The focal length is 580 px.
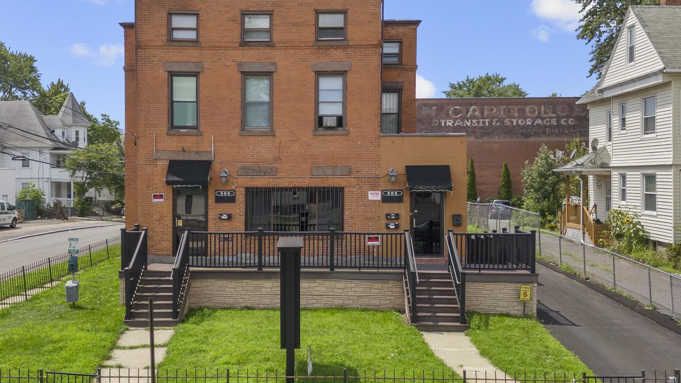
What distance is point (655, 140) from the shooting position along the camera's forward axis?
2576cm

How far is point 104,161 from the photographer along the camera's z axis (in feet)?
169

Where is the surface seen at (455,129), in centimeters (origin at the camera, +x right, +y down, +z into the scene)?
(839, -460, 4329)

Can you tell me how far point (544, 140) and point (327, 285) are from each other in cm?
3317

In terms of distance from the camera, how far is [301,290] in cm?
1537

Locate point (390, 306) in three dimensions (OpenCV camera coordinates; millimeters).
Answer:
(1255, 2965, 15234)

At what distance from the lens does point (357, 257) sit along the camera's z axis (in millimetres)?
16708

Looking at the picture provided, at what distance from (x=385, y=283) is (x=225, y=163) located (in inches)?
234

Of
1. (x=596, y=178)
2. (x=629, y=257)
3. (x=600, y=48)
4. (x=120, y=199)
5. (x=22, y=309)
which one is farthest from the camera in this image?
(x=120, y=199)

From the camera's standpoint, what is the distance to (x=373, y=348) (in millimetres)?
11888

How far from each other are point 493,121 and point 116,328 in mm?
35963

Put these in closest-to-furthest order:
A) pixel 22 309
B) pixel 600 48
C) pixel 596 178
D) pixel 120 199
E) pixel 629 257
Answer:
1. pixel 22 309
2. pixel 629 257
3. pixel 596 178
4. pixel 600 48
5. pixel 120 199

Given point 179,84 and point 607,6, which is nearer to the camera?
point 179,84

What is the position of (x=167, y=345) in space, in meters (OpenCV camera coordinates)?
(-3.62, 3.22, 11.89)

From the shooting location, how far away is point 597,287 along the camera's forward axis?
62.9ft

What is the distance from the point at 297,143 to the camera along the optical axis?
17.4 metres

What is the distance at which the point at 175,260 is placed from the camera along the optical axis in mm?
15613

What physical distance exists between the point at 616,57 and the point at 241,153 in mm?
20694

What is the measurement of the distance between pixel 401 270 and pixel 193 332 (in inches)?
224

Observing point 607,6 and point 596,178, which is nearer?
point 596,178

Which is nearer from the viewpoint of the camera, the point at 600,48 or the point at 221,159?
the point at 221,159

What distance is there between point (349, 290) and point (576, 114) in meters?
34.6

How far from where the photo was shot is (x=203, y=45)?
17.0 metres
